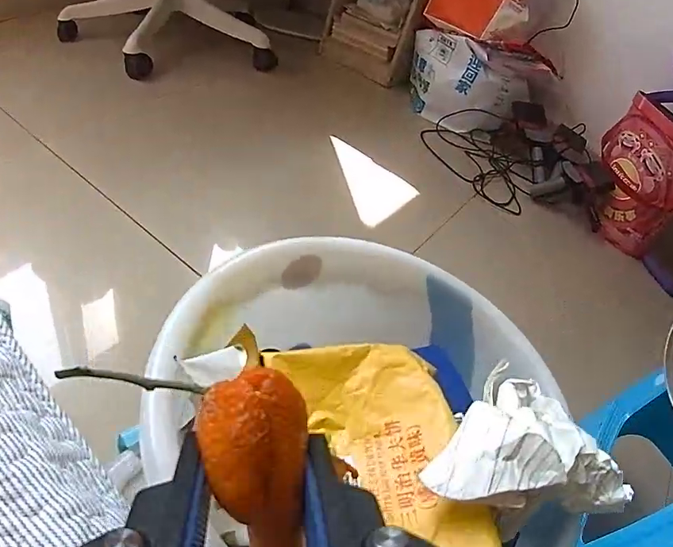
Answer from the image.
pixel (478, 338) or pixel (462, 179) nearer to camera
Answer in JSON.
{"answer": "pixel (478, 338)"}

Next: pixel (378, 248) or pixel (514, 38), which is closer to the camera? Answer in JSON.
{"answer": "pixel (378, 248)"}

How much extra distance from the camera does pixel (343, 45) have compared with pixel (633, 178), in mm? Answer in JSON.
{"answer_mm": 277}

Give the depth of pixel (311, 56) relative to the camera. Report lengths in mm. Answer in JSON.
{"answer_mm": 1288}

